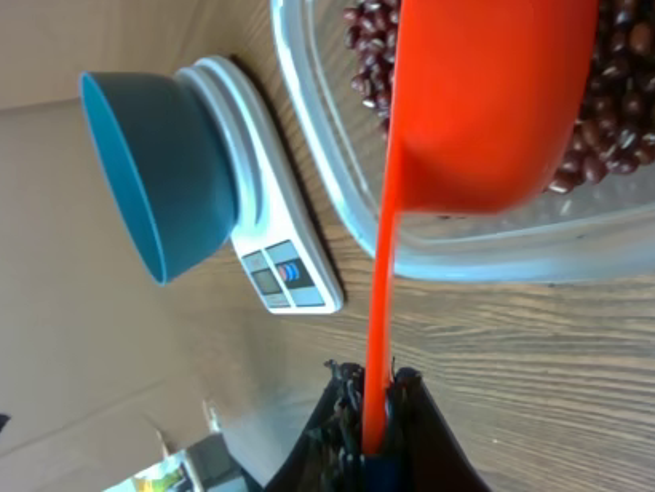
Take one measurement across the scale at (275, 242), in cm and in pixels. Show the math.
Physical span ≈ 21.1 cm
Edges: (203, 60), (305, 313)
Span in pixels = √((305 - 203)² + (313 - 60)²) = 273 px
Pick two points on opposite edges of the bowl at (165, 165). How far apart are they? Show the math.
Physical span ≈ 13.6 cm
Edges: (128, 74), (204, 257)
Span in pixels = √((204 - 128)² + (257 - 74)²) = 198 px
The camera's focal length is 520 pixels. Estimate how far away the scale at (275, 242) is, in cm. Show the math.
Depth = focal length × physical span / span in pixels = 520 × 21.1 / 273 = 40.2 cm
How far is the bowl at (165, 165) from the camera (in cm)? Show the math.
Depth = focal length × physical span / span in pixels = 520 × 13.6 / 198 = 35.7 cm
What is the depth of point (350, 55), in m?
0.18
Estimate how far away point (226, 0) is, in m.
0.39
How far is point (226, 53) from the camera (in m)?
0.42
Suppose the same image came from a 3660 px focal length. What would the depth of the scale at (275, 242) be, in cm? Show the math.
Depth = focal length × physical span / span in pixels = 3660 × 21.1 / 273 = 282.9 cm
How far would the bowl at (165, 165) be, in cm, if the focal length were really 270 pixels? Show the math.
Depth = focal length × physical span / span in pixels = 270 × 13.6 / 198 = 18.5 cm
